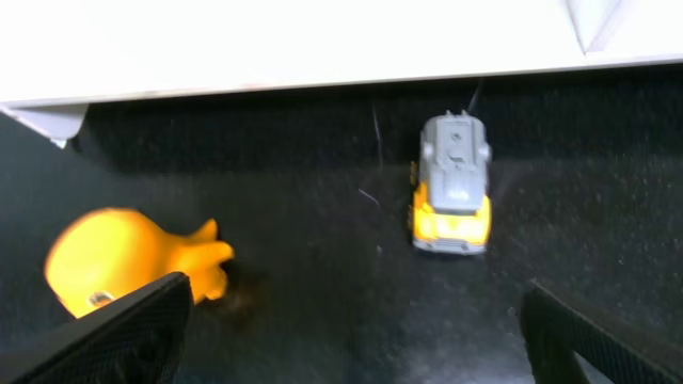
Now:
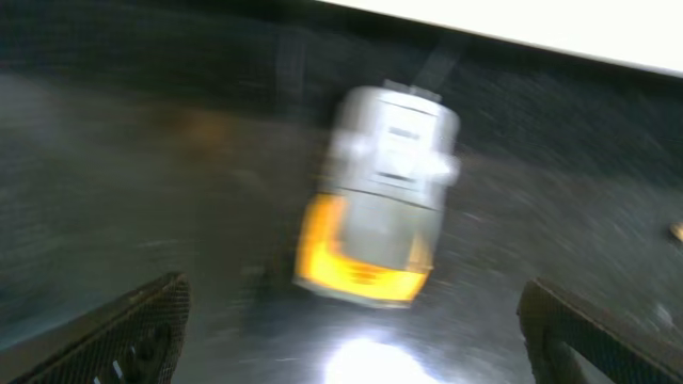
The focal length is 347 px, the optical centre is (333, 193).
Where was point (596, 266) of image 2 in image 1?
[631, 208]
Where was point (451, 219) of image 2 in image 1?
[508, 196]
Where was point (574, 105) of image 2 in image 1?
[579, 104]
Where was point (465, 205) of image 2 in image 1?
[515, 185]
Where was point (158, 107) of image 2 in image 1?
[301, 165]
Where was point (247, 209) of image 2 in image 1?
[368, 214]
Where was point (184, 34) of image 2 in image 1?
[306, 121]
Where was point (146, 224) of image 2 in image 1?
[309, 233]
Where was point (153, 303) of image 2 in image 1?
on the gripper
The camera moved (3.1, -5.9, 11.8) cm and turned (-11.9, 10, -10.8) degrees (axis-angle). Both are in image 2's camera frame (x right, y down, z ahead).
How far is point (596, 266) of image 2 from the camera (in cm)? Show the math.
Same point in image 1: (631, 208)
Lens distortion: small
Without the rotation = (631, 208) rotated by (11.9, -10, 10.8) degrees = (538, 182)
Parallax in y = 182 - 266 = -84 px
Pixels from centre = 182 - 193 = -11 px
Depth = (focal length * move down - pixels from centre * move ahead) / parallax = (347 * (-5.9) - (-11) * 11.8) / (-84) = (-2047.3 - (-129.8)) / (-84) = -1917.5 / (-84) = 22.8 cm
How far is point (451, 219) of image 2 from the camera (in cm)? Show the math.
Same point in image 1: (508, 196)
Lens distortion: small
Without the rotation = (508, 196) rotated by (11.9, -10, 10.8) degrees = (442, 151)
Parallax in y = 151 - 219 = -68 px
Pixels from centre = 151 - 193 = -42 px
Depth = (focal length * move down - pixels from centre * move ahead) / parallax = (347 * (-5.9) - (-42) * 11.8) / (-68) = (-2047.3 - (-495.6)) / (-68) = -1551.7 / (-68) = 22.8 cm
